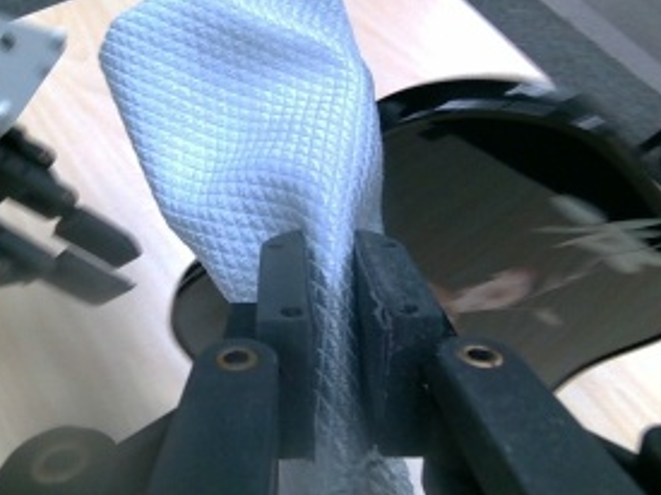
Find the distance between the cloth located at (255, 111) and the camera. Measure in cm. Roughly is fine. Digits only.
12
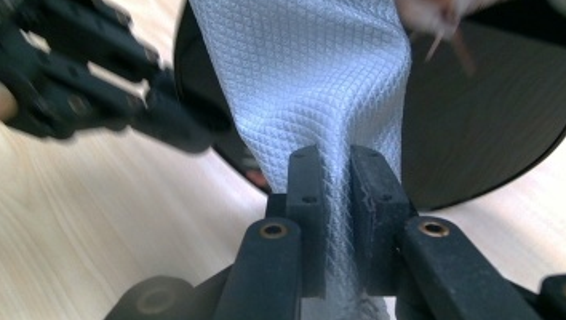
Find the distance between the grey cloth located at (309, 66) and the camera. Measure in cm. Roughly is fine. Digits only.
11
